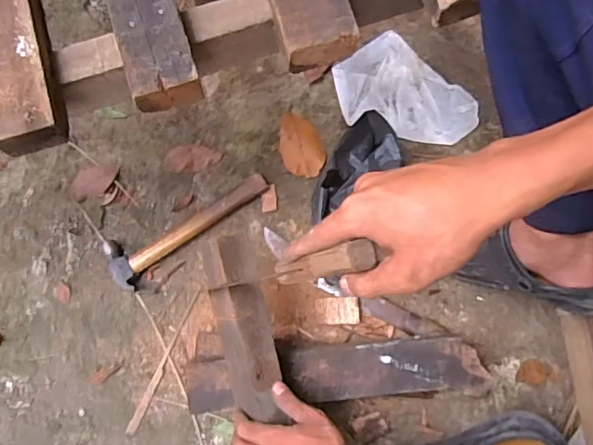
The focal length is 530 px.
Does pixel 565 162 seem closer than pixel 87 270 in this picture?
Yes

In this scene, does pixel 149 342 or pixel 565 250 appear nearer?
pixel 565 250

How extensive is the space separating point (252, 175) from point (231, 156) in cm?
4.4

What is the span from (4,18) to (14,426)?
51.1 centimetres

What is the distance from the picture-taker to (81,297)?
73.2cm

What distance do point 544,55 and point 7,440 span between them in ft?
2.500

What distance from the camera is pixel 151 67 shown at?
0.456 m

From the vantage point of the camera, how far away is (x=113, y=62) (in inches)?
19.44

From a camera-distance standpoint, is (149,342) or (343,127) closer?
(149,342)

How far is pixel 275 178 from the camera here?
0.778 m

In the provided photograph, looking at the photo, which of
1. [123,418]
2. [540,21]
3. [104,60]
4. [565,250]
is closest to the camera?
[540,21]

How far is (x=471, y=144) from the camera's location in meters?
0.793

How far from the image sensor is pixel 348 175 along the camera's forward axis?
0.710 metres

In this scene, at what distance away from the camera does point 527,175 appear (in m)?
0.291

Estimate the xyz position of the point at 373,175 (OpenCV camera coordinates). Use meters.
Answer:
(0.049, -0.030, 0.335)

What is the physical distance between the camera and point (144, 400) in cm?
70.2

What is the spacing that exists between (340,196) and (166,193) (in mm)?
259

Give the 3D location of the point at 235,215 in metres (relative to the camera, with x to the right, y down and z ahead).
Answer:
(-0.089, -0.011, 0.770)

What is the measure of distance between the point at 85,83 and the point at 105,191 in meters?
0.293

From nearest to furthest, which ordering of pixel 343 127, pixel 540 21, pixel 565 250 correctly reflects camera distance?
pixel 540 21 < pixel 565 250 < pixel 343 127

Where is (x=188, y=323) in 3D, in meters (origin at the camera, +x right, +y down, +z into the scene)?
(-0.149, 0.139, 0.726)

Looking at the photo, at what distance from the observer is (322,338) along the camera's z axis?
71.4 cm

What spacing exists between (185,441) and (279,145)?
431 mm
